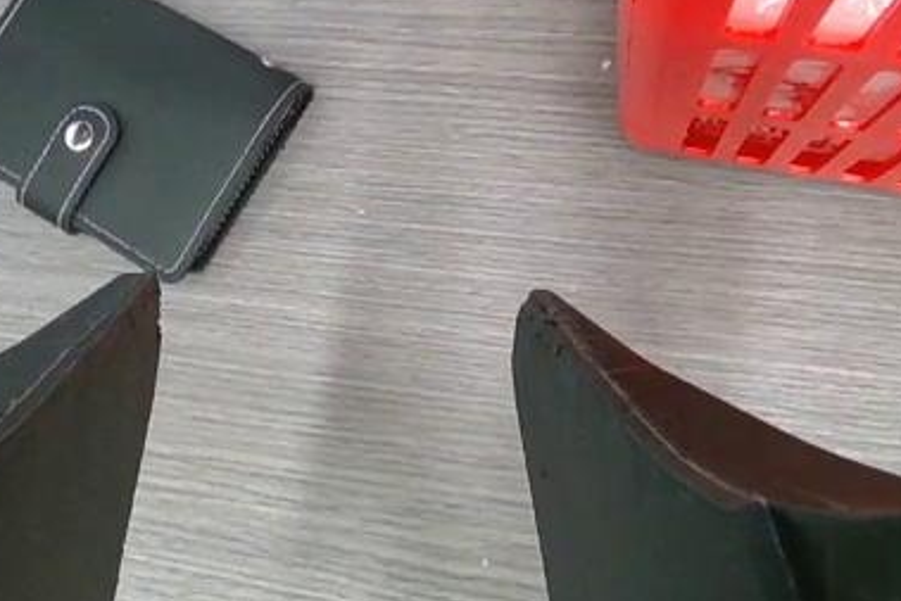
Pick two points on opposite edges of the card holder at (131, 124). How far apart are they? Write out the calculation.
Actual size: about 8.1 cm
Opposite edges: (53, 225), (181, 14)
Size in pixels = sqrt((181 - 53)^2 + (225 - 14)^2) = 247 px
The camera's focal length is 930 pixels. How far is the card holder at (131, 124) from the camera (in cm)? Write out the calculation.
Distance = focal length * actual size / size in pixels = 930 * 8.1 / 247 = 30.5 cm
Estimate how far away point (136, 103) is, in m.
0.30
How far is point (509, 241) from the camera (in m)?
0.29
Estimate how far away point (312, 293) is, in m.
0.29
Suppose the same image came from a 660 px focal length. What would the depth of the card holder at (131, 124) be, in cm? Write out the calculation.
Distance = focal length * actual size / size in pixels = 660 * 8.1 / 247 = 21.6 cm
